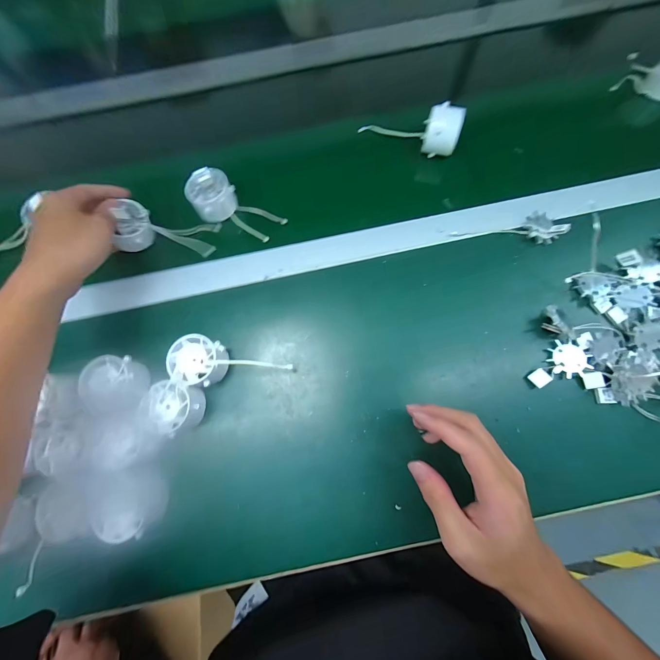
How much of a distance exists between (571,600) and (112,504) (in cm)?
39.4

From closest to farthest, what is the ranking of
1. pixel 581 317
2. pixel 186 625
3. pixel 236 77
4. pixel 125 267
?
pixel 581 317 → pixel 125 267 → pixel 186 625 → pixel 236 77

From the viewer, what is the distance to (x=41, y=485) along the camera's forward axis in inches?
10.69

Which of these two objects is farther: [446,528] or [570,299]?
[570,299]

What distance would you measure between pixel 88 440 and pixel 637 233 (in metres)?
0.703

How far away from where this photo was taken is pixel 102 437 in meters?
0.287

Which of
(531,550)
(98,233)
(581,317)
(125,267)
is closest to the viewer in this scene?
(531,550)

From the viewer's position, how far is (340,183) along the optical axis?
1.560ft

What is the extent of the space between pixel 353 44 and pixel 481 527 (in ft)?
3.204

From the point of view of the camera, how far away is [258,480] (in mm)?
302

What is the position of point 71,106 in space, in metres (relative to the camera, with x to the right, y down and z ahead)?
(-0.584, -0.506, 0.668)

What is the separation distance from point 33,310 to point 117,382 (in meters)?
0.092

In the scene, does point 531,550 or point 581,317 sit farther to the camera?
point 581,317

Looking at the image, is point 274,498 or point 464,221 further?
point 464,221

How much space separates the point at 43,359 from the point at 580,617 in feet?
1.579

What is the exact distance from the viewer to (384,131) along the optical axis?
1.300 feet

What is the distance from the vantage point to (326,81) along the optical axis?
30.62 inches

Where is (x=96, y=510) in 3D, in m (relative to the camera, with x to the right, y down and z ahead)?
(-0.211, 0.163, 0.267)

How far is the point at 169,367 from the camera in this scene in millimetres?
292

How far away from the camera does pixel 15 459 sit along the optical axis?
0.221 meters

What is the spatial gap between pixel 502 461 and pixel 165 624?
2.239 ft

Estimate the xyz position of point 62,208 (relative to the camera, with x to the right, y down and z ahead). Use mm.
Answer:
(-252, -115, 278)

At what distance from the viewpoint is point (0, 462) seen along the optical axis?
0.211 m
